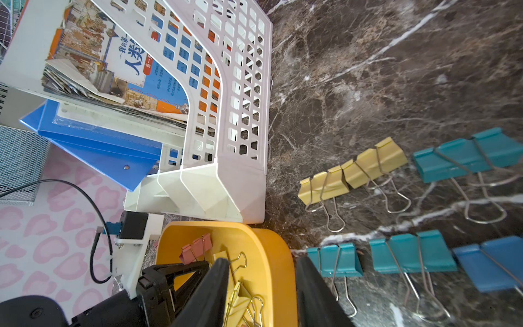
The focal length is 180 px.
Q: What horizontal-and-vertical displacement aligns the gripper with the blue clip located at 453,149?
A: 149 mm to the right, 34 mm up
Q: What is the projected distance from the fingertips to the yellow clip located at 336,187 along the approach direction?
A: 96 mm
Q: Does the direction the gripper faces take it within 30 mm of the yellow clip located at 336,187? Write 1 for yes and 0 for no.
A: 0
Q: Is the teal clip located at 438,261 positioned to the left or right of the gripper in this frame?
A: right
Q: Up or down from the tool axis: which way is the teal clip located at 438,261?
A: down
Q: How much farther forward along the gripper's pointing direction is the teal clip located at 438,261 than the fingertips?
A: 26 mm
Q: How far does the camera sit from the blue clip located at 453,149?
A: 142 mm
